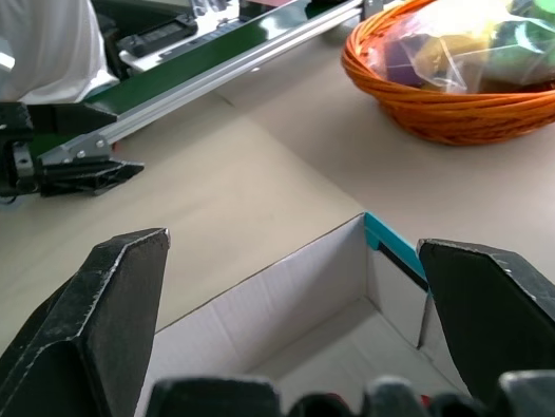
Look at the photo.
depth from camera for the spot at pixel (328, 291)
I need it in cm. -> Depth: 27.5 centimetres.
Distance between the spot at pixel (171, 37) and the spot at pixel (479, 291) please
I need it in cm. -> Somewhere around 115.1 centimetres.
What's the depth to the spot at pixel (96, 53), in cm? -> That's 81.4 centimetres.
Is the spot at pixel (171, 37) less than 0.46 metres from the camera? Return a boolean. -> False
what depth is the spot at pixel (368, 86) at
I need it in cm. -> Estimated at 41.3 centimetres.
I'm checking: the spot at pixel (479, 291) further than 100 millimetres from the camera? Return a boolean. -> False
